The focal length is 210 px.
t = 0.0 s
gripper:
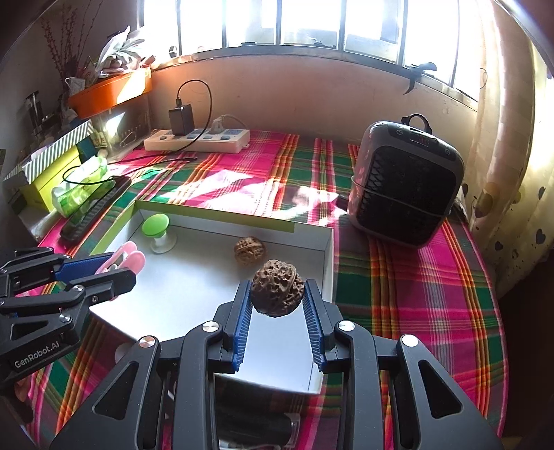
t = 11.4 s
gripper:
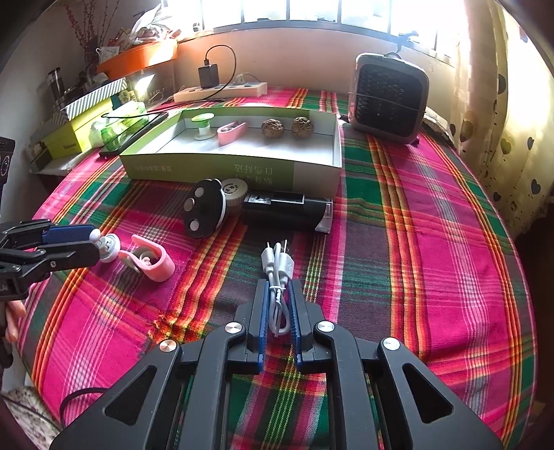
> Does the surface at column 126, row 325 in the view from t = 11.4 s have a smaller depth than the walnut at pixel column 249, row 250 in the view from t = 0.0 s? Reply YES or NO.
YES.
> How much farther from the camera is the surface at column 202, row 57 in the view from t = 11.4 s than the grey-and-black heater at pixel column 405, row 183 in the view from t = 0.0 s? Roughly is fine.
30cm.
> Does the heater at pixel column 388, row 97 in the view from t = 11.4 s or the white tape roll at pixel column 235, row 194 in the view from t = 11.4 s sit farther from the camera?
The heater.
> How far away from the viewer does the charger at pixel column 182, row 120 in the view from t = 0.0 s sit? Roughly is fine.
About 38cm.
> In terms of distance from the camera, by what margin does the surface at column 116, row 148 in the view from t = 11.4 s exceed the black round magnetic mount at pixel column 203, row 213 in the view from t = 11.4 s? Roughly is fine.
About 16cm.
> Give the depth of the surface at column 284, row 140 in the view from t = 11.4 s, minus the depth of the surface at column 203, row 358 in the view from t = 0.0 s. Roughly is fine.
20cm.
